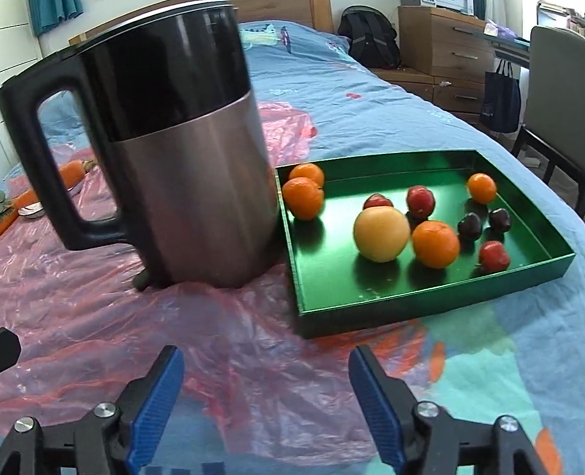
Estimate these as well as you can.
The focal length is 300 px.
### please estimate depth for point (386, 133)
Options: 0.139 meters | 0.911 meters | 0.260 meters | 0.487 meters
0.487 meters

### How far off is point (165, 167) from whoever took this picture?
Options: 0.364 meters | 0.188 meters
0.188 meters

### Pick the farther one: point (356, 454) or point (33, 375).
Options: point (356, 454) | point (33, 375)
point (33, 375)

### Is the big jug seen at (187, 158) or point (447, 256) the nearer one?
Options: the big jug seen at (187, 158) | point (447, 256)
the big jug seen at (187, 158)

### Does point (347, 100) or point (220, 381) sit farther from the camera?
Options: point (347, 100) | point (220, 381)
point (347, 100)

